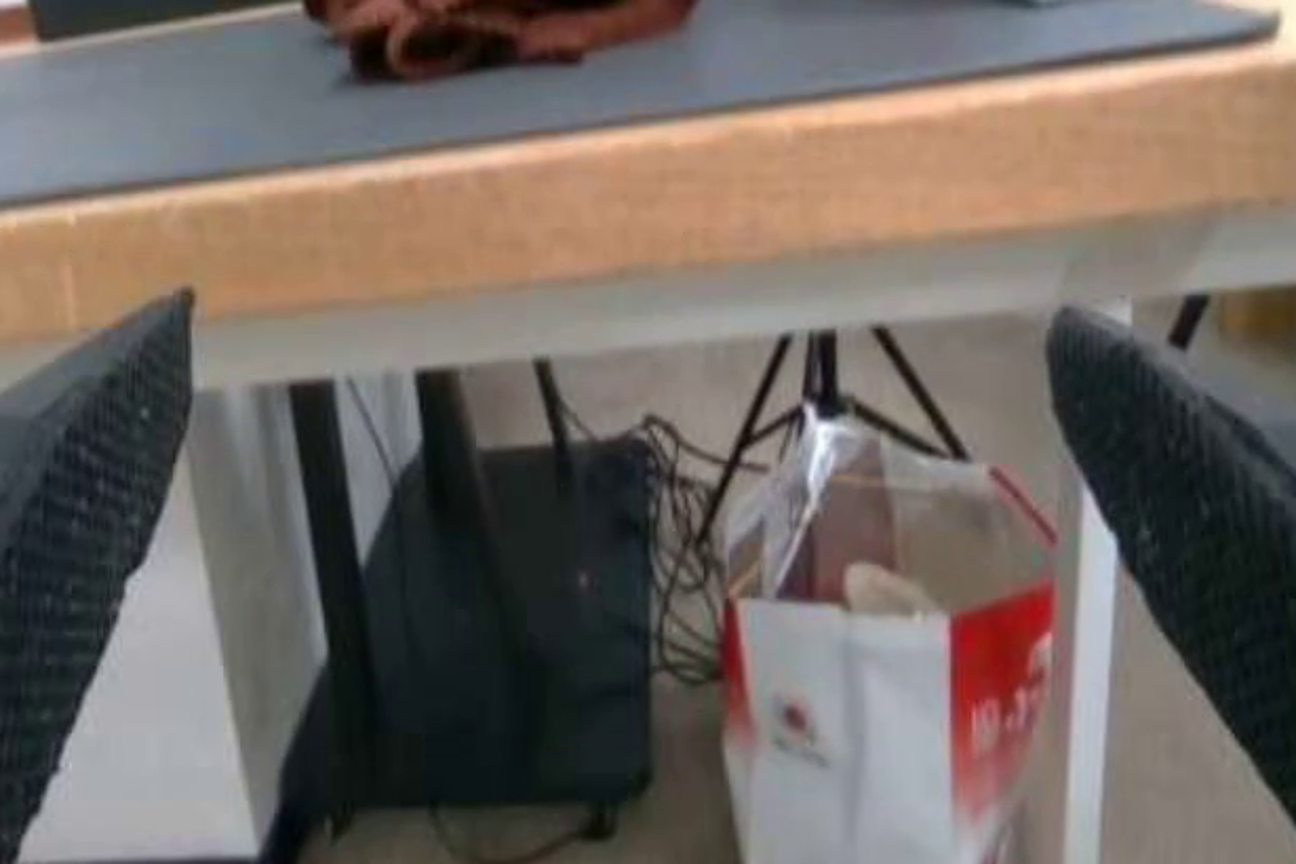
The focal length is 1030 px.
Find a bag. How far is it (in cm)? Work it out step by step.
Position in the image: (888, 622)
Opposite edges: (726, 679), (1040, 718)
Size in the image = √((1040 − 726)² + (718 − 679)²) = 316 px
Real size ≈ 27.8 cm
Distance = focal length × real size ÷ size in the image = 1030 × 27.8 ÷ 316 = 90.6 cm
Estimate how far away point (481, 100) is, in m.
0.265
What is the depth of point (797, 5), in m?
0.332
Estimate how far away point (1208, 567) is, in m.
0.098
